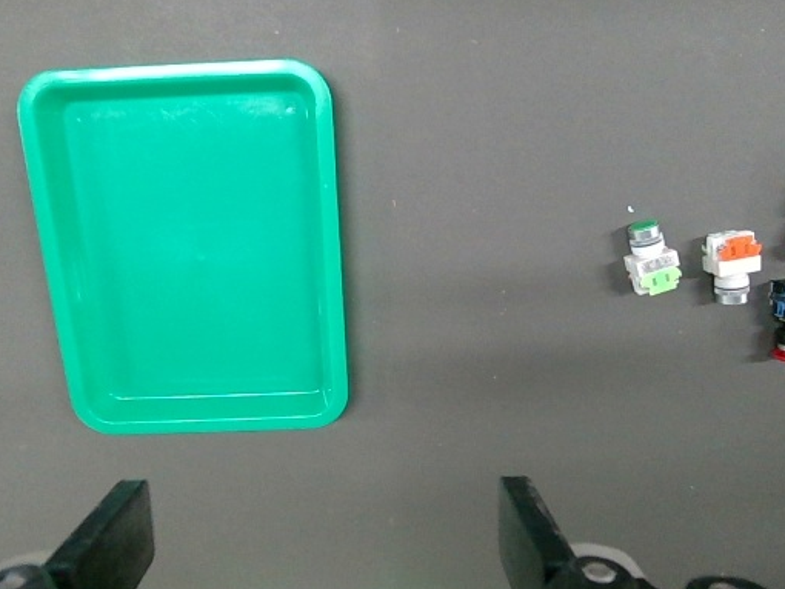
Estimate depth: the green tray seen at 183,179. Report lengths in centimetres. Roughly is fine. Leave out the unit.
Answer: 54
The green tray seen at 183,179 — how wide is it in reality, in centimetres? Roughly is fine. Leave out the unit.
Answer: 26
